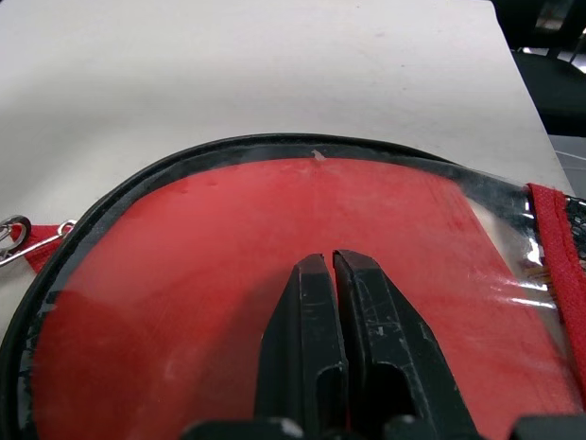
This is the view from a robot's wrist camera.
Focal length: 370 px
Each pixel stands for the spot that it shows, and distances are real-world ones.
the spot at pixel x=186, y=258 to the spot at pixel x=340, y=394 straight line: 72 mm
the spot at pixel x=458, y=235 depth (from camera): 131 mm
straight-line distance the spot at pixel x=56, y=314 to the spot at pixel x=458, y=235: 130 mm
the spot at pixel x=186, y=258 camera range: 117 mm
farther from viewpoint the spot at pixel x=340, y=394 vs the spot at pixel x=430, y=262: The spot at pixel x=430, y=262
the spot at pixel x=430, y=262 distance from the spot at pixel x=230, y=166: 84 mm
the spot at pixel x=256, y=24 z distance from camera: 313 mm
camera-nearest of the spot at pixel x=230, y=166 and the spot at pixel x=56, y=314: The spot at pixel x=56, y=314
